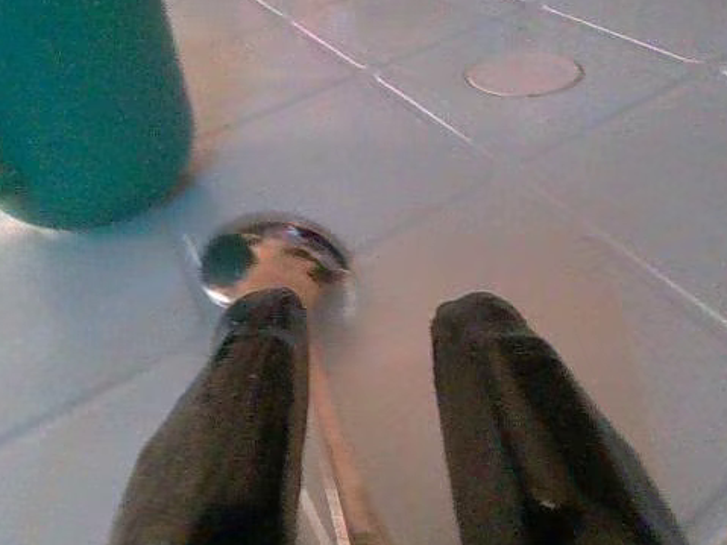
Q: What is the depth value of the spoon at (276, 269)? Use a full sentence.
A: The spoon at (276, 269) lies at roughly 174 mm from the camera.
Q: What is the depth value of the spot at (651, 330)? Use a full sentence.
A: The spot at (651, 330) lies at roughly 152 mm from the camera.
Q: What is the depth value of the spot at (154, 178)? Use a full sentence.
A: The spot at (154, 178) lies at roughly 183 mm from the camera.
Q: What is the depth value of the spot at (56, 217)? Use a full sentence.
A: The spot at (56, 217) lies at roughly 182 mm from the camera.
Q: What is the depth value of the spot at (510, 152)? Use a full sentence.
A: The spot at (510, 152) lies at roughly 225 mm from the camera.
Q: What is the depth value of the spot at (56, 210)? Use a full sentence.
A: The spot at (56, 210) lies at roughly 180 mm from the camera.
